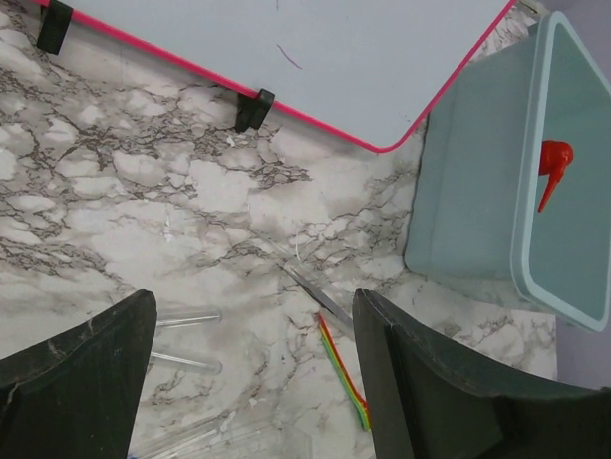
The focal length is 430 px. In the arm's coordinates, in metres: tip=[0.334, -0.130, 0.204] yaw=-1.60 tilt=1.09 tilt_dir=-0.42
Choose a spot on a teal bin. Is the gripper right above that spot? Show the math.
Teal bin: pixel (520, 258)
Going straight down, the gripper lands at: (103, 291)
Offset right in the image ≈ 0.297 m
Offset up in the image ≈ 0.025 m
Image right, in the arm's axes = (cos(yaw), sin(yaw)) = (cos(-1.60), sin(-1.60)) = (-0.029, -1.000)
Image up, in the arm's axes = (-sin(yaw), cos(yaw)) = (1.000, -0.029)
Move = offset right × image right + offset up × image up = 0.297 × (-0.029, -1.000) + 0.025 × (1.000, -0.029) = (0.016, -0.298) m
Target = tip + move = (0.334, -0.130) + (0.016, -0.298) = (0.350, -0.428) m
Distance to move = √(0.016² + (-0.298)²) = 0.298 m
Lined up (within 0.02 m)? 0.298 ≥ 0.02, so no
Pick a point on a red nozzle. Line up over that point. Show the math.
Red nozzle: pixel (556, 155)
Going straight down, the gripper lands at: (103, 291)
Offset right in the image ≈ 0.372 m
Offset up in the image ≈ 0.127 m
Image right, in the arm's axes = (cos(yaw), sin(yaw)) = (cos(-1.60), sin(-1.60)) = (-0.029, -1.000)
Image up, in the arm's axes = (-sin(yaw), cos(yaw)) = (1.000, -0.029)
Move = offset right × image right + offset up × image up = 0.372 × (-0.029, -1.000) + 0.127 × (1.000, -0.029) = (0.116, -0.376) m
Target = tip + move = (0.334, -0.130) + (0.116, -0.376) = (0.450, -0.506) m
Distance to move = √(0.116² + (-0.376)²) = 0.393 m
Lined up already (within 0.02 m)? 0.393 ≥ 0.02, so no
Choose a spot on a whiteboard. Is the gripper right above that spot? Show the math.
Whiteboard: pixel (356, 60)
Going straight down, the gripper lands at: (103, 291)
Offset right in the image ≈ 0.169 m
Offset up in the image ≈ 0.185 m
Image right, in the arm's axes = (cos(yaw), sin(yaw)) = (cos(-1.60), sin(-1.60)) = (-0.029, -1.000)
Image up, in the arm's axes = (-sin(yaw), cos(yaw)) = (1.000, -0.029)
Move = offset right × image right + offset up × image up = 0.169 × (-0.029, -1.000) + 0.185 × (1.000, -0.029) = (0.180, -0.174) m
Target = tip + move = (0.334, -0.130) + (0.180, -0.174) = (0.514, -0.304) m
Distance to move = √(0.180² + (-0.174)²) = 0.250 m
Lined up (within 0.02 m)? 0.250 ≥ 0.02, so no
